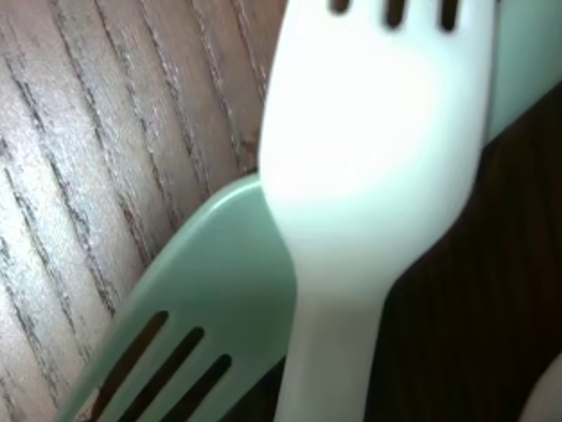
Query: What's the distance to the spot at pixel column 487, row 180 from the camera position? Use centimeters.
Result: 8.4
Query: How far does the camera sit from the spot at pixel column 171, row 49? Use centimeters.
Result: 8.1
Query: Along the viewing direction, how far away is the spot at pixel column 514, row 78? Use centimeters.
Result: 7.8
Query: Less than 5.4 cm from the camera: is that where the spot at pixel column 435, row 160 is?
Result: Nope.
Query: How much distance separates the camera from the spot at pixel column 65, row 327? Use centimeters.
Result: 9.1
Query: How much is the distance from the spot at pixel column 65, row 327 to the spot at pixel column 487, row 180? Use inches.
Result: 2.7
